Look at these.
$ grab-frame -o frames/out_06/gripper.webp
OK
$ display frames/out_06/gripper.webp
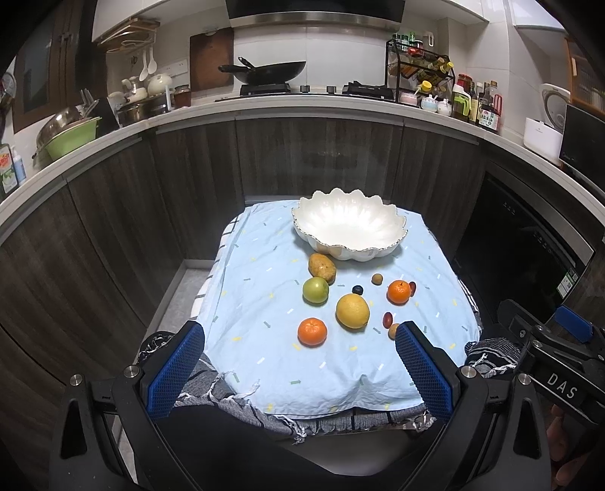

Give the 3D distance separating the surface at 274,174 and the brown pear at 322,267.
19.6 in
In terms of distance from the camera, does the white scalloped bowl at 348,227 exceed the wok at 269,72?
no
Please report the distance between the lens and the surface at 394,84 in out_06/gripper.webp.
35.7 in
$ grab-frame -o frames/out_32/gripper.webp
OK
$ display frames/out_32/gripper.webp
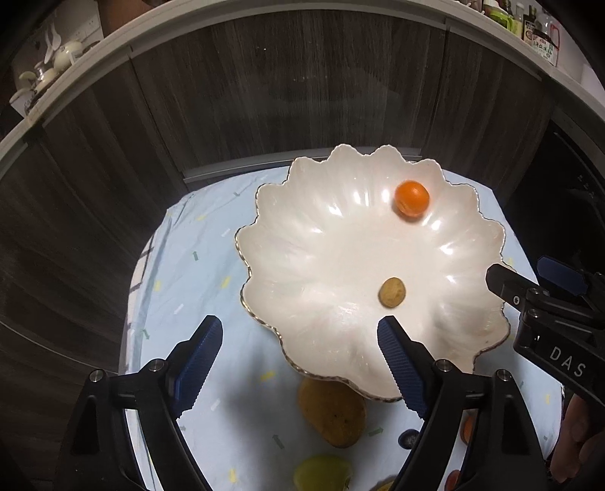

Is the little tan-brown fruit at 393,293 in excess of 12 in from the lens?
no
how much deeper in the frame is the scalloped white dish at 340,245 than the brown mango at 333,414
4.4 in
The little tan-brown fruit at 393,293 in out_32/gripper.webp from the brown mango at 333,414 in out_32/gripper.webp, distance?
4.7 in
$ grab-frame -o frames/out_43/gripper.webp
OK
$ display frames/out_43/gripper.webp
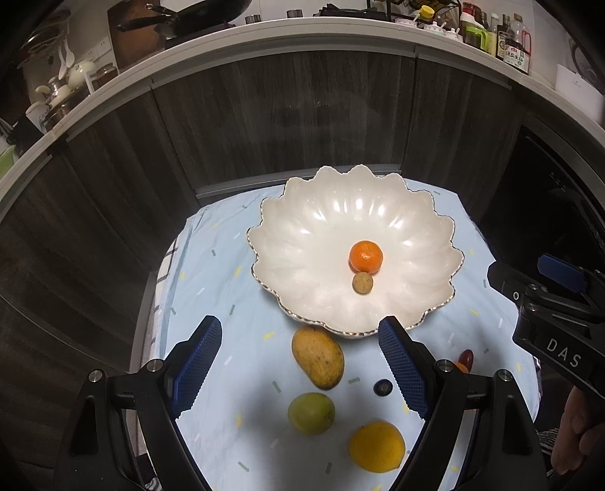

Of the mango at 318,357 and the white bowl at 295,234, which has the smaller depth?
the mango
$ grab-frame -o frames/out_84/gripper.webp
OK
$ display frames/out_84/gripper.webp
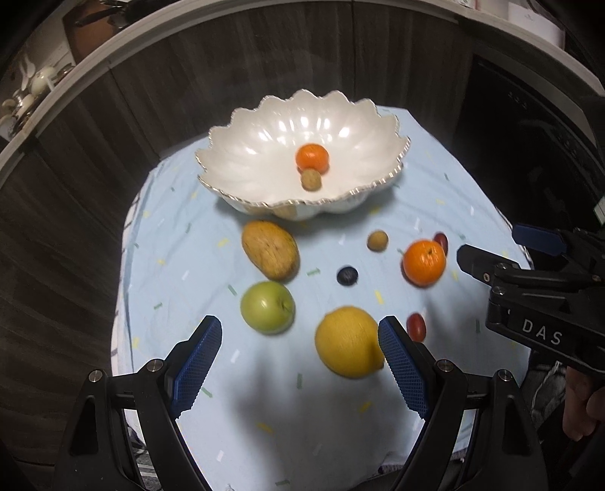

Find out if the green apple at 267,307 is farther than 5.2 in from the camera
yes
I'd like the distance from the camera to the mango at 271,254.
8.9 in
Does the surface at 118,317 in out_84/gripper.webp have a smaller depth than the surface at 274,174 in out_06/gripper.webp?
yes
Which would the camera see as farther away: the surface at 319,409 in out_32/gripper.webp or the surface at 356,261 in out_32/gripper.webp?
the surface at 356,261 in out_32/gripper.webp
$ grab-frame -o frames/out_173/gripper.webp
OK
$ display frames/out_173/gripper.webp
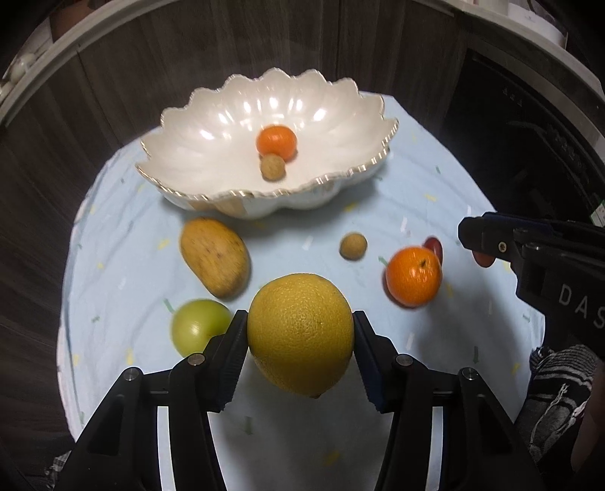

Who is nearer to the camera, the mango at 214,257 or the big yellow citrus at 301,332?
the big yellow citrus
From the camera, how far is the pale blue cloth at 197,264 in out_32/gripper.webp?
10.4 in
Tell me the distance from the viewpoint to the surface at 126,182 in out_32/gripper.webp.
17.9 in
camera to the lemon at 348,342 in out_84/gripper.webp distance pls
6.2 in
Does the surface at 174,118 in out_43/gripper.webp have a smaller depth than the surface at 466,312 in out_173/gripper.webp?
no
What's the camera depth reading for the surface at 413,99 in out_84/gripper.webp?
21.2 in
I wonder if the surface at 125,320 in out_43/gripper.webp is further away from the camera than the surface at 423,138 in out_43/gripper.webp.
yes
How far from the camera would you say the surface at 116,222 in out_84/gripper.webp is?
26.3 in
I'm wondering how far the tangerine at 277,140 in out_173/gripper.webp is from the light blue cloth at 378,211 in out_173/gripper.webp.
5.0 in
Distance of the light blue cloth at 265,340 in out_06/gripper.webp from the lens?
14.0 in
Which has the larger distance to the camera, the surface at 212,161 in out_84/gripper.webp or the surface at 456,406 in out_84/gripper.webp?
the surface at 212,161 in out_84/gripper.webp
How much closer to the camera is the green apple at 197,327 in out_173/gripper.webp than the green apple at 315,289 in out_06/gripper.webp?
10.7 in
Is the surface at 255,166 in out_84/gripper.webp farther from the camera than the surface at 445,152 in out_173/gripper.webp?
yes
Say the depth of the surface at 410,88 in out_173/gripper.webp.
19.4 in
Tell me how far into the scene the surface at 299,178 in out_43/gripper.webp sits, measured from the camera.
13.9 in
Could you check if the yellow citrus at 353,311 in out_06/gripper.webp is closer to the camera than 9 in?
no
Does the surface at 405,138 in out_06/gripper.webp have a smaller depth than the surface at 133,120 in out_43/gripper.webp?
no
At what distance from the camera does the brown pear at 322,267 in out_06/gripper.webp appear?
17.9 in
